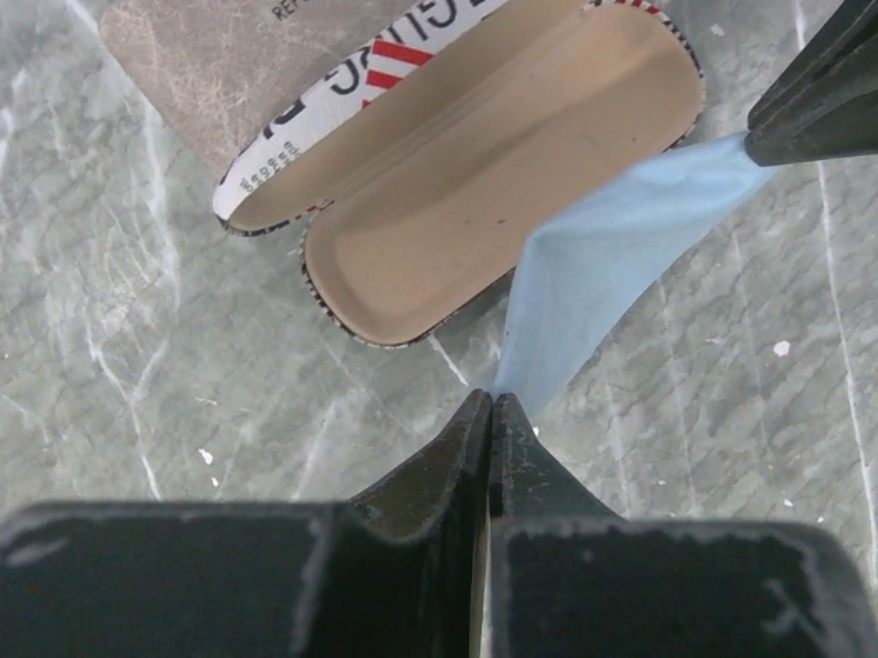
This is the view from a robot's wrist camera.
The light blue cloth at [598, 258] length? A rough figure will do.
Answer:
The object referred to as the light blue cloth at [598, 258] is roughly 8 centimetres long.
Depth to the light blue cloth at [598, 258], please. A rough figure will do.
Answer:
The distance from the camera to the light blue cloth at [598, 258] is 17 centimetres.
